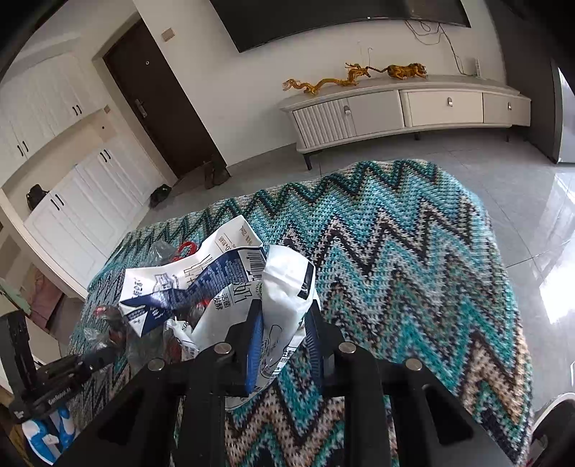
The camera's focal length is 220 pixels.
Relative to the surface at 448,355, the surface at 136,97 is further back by 145.9 centimetres.
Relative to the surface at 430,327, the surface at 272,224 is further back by 12.0 centimetres.
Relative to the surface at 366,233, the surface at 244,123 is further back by 112.6 centimetres.
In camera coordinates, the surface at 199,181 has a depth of 190.8 centimetres.
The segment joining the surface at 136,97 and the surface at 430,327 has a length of 278.6 centimetres.
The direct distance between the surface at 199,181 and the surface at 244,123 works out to 83.4 centimetres.
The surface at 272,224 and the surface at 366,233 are 9.6 centimetres apart.
